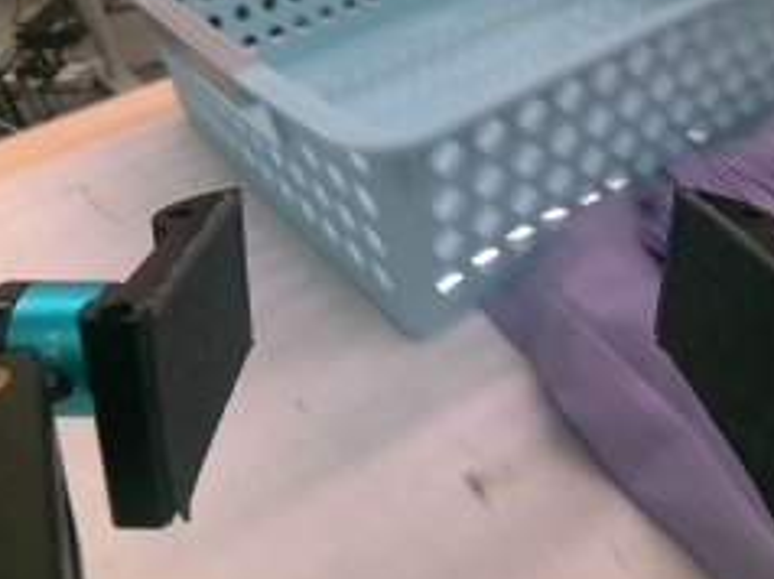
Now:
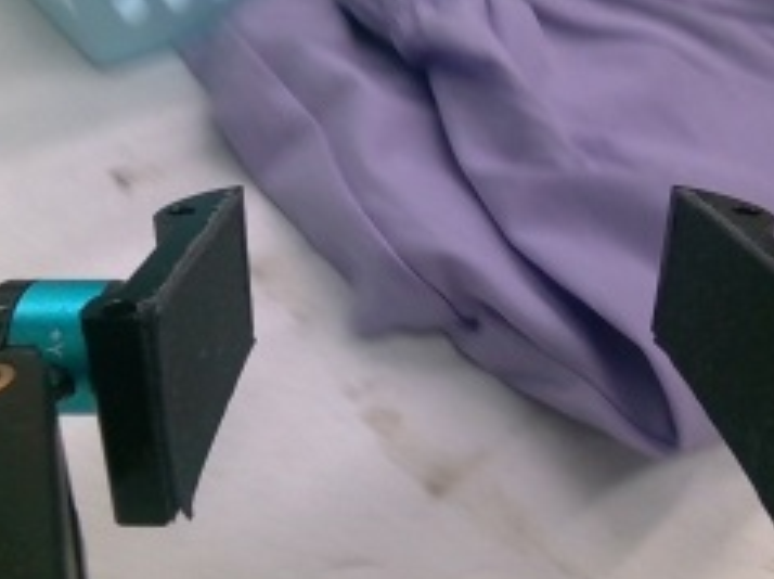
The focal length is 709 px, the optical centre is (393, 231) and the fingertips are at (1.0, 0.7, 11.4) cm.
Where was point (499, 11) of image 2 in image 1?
out of view
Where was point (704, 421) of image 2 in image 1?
out of view
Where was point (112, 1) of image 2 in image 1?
[434, 281]
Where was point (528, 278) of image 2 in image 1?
out of view
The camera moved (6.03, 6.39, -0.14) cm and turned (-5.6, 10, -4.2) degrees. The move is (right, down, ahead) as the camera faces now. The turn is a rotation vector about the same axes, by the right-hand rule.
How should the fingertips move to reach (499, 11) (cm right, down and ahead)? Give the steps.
In image 1: out of view, so can't triangulate
Depth ≈ 22.2 cm
Right of the camera = (x − centre x) × depth / focal length = (499 − 393) × 22.2 / 709 = 3.3 cm
Down from the camera = (y − centre y) × depth / focal length = (11 − 231) × 22.2 / 709 = -6.9 cm
From the fingertips = (right, down, depth) − fingertips = (3.3, -6.9, 22.2) − (1.0, 0.7, 11.4) = (2.3, -7.6, 10.8) cm
Would closing now pinch that exact spot? no
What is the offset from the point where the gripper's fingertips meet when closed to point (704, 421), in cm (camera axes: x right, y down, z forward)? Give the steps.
In image 1: out of view, so can't triangulate
Depth ≈ 13.9 cm
Right of the camera = (x − centre x) × depth / focal length = (704 − 393) × 13.9 / 709 = 6.1 cm
Down from the camera = (y − centre y) × depth / focal length = (421 − 231) × 13.9 / 709 = 3.7 cm
From the fingertips = (right, down, depth) − fingertips = (6.1, 3.7, 13.9) − (1.0, 0.7, 11.4) = (5.1, 3.0, 2.5) cm
Would closing now pinch that exact spot? no
